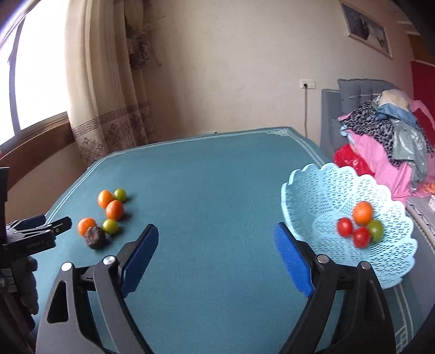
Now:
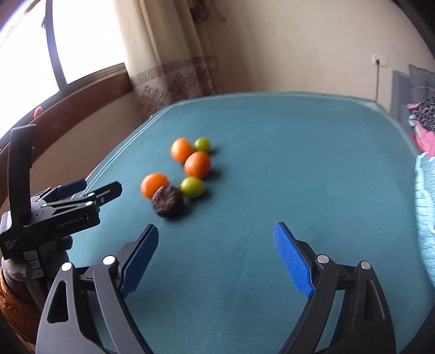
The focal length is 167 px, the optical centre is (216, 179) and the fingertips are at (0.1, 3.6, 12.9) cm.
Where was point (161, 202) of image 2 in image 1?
[91, 238]
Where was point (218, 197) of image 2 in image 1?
[129, 233]
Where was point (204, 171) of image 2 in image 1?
[118, 215]
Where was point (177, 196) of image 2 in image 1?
[100, 233]
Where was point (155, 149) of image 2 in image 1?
[88, 198]
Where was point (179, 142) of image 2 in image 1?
[103, 193]
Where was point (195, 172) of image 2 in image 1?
[112, 216]
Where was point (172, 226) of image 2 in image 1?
[99, 254]
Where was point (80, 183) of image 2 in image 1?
[40, 218]
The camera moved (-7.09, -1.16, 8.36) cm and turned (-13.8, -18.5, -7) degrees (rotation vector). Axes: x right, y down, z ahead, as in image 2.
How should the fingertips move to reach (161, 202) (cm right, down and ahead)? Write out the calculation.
In image 1: (91, 238)
Lens distortion: too large to triangulate
Depth by eye ≈ 20.0 cm
Right of the camera ≈ -6.8 cm
Down from the camera ≈ 2.9 cm
From the fingertips = (right, down, depth) - fingertips = (-6.8, 2.9, 20.0) - (0.1, 3.6, 12.9) = (-6.9, -0.7, 7.1) cm
Is that point where the fingertips would close? no
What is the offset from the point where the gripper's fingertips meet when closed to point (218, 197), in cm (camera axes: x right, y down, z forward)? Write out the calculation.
In image 1: (129, 233)
Lens distortion: too large to triangulate
Depth by eye ≈ 21.5 cm
Right of the camera = (x - centre x) · depth / focal length = (218 - 216) · 21.5 / 167 = 0.3 cm
Down from the camera = (y - centre y) · depth / focal length = (197 - 179) · 21.5 / 167 = 2.3 cm
From the fingertips = (right, down, depth) - fingertips = (0.3, 2.3, 21.5) - (0.1, 3.6, 12.9) = (0.2, -1.3, 8.6) cm
Is that point where the fingertips would close? no
